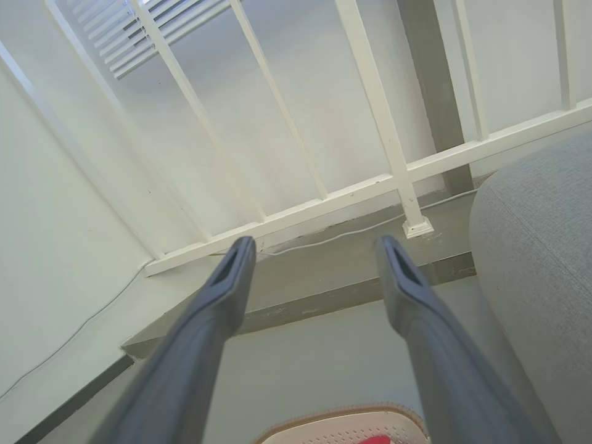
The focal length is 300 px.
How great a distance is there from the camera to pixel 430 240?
2.541ft

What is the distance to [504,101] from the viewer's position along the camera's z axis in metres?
0.868

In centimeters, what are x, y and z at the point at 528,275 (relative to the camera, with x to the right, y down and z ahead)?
(26.1, 6.1, 32.7)

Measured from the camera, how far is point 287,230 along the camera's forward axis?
3.764 feet

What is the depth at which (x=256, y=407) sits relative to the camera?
26.85 inches

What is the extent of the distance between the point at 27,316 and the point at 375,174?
3.748 ft

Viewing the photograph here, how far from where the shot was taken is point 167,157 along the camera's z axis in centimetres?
107.4

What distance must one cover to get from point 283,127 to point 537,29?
76.1 centimetres

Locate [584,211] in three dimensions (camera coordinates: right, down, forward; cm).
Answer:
(30.4, -1.1, 30.0)

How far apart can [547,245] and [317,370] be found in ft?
1.778

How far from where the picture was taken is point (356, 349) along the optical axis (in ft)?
2.252

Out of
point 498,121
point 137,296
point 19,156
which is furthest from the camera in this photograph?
point 137,296

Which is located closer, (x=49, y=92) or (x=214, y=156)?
(x=49, y=92)

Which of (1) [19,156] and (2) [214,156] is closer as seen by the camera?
(1) [19,156]

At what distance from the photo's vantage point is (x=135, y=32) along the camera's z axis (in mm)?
758

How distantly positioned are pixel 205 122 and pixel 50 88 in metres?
0.455

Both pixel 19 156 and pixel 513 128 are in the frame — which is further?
pixel 19 156

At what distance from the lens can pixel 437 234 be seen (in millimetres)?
782

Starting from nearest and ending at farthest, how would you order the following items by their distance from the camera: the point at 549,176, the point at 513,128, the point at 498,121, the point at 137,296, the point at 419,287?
the point at 419,287
the point at 549,176
the point at 513,128
the point at 498,121
the point at 137,296

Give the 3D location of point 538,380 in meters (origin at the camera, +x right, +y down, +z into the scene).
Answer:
(0.299, 0.195, 0.353)

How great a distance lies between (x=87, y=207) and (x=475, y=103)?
107.4cm

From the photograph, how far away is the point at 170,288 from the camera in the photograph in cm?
106.9

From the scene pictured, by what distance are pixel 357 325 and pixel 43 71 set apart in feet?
3.477
